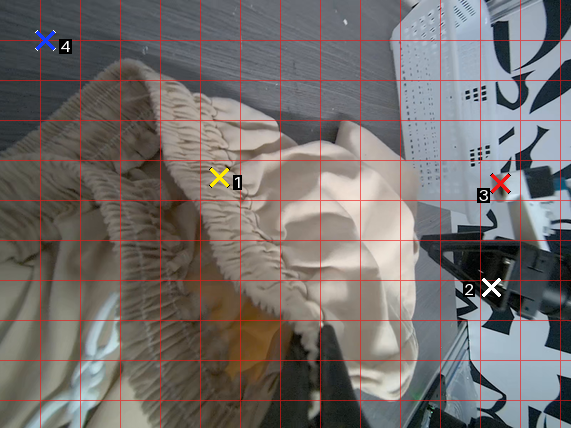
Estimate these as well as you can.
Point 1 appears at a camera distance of 0.129 m.
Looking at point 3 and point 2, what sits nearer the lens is point 2.
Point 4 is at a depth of 0.145 m.
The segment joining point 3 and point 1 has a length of 0.299 m.
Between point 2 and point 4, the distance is 0.371 m.
